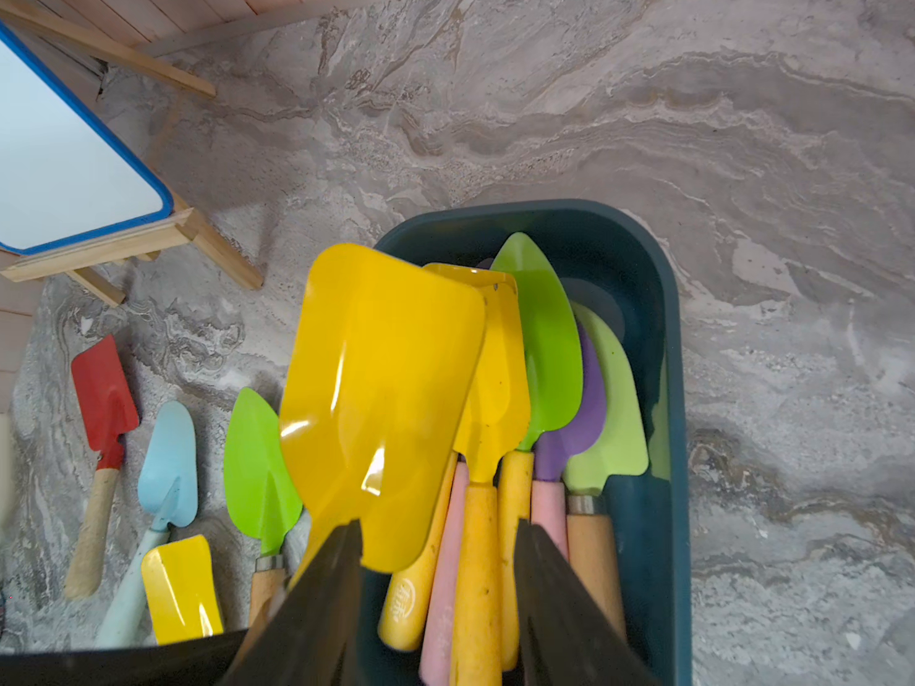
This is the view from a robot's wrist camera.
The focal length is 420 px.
Given the gripper's current pointing direction, how far ahead of the fingertips is the shovel @ (x=100, y=383)? Tell me briefly.
About 255 mm along the axis.
What planar move lines the claw up with the cork-brown handle @ (x=83, y=579), no forward motion? Tell me briefly.
Move 271 mm left and 222 mm down.
Does the TCP fall short of the cork-brown handle @ (x=83, y=579) after 64 mm along its heading?
yes
Project the fingertip-to-yellow handle @ (x=520, y=460) vector onto the approach axis: how long is it? Tell me briefly.
105 mm.
How far do I shift left or right to line up with the yellow handle @ (x=520, y=460)? Tell me briefly.
Estimate: 42 mm right.
Is the shovel @ (x=100, y=383) to your left, gripper-wise?
yes
